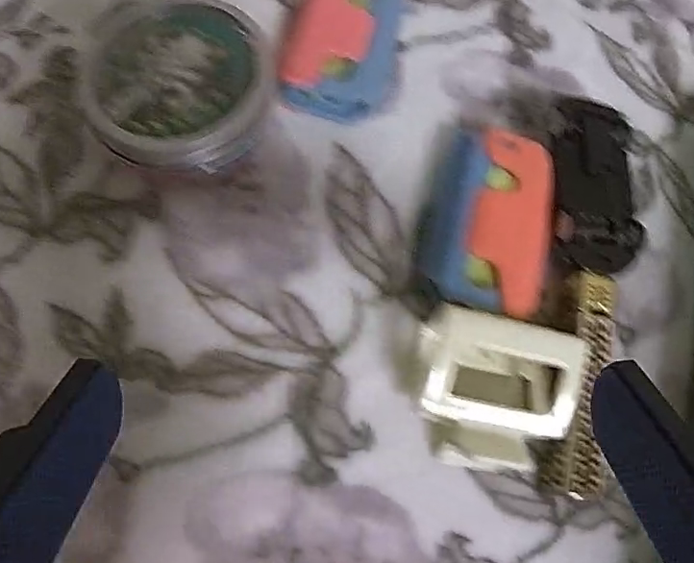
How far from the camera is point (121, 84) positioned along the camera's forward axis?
7.31 inches

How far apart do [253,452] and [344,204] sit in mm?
95

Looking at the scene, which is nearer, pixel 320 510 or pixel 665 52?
pixel 320 510

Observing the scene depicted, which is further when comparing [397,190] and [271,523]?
[397,190]

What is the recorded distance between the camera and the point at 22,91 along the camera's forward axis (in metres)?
0.21

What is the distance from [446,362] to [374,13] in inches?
5.62

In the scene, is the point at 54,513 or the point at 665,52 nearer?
the point at 54,513

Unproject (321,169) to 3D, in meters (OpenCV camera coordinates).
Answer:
(-0.010, -0.042, 0.219)

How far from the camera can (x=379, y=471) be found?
19.2 cm

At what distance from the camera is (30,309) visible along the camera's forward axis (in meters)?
0.19

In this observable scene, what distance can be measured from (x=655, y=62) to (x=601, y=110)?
3.30 inches

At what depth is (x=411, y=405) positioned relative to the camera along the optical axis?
0.656 feet

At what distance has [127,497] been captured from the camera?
0.18 m

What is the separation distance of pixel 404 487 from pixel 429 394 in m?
0.04

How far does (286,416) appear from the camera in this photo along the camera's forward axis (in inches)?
7.60

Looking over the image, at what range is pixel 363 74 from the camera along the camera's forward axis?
21.5 centimetres

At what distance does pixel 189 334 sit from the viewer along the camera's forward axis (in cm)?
19.6

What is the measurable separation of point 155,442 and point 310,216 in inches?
3.82

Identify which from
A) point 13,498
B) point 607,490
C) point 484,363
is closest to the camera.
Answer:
point 13,498

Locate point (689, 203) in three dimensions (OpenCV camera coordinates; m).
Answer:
(0.160, -0.032, 0.241)

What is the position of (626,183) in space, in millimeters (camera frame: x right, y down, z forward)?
(109, -36, 211)

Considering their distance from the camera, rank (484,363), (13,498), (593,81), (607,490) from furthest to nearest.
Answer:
1. (593,81)
2. (607,490)
3. (484,363)
4. (13,498)

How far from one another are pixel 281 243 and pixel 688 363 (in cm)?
17.4
